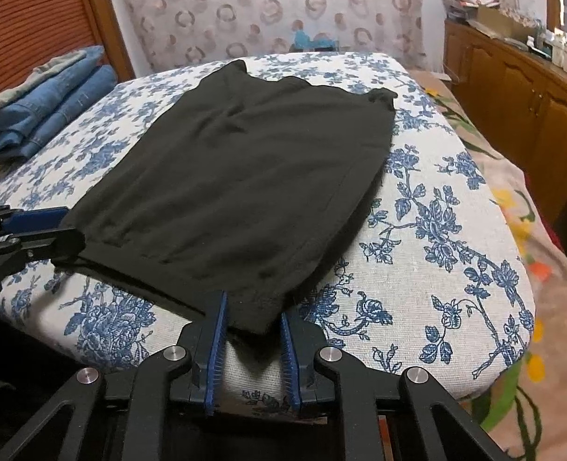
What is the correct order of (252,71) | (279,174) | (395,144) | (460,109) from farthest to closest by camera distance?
(460,109)
(252,71)
(395,144)
(279,174)

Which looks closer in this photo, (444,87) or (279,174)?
(279,174)

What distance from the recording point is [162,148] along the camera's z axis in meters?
0.217

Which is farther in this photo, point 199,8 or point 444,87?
point 199,8

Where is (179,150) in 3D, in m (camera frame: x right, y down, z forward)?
(-0.081, -0.063, 0.210)

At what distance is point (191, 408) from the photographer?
62 mm

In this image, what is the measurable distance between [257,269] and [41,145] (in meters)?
0.420

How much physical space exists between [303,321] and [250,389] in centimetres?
4.1

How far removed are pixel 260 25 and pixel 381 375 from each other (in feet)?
7.229

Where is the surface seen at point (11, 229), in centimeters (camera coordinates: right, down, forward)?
(-19.9, 0.1, 14.1)

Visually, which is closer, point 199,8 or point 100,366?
point 100,366

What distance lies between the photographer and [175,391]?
0.209 ft

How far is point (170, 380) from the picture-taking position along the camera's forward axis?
66mm

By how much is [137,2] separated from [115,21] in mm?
231

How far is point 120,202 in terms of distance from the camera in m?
0.179

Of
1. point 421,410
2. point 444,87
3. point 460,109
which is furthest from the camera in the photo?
point 444,87

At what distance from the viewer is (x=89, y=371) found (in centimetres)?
5.9

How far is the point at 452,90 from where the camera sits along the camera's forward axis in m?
1.646

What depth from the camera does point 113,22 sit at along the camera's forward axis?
1.493 m

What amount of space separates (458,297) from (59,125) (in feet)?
1.747

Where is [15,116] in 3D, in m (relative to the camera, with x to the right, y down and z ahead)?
(-0.386, -0.169, 0.256)

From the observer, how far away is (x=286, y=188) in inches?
6.84

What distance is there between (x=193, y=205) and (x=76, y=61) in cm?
45.1
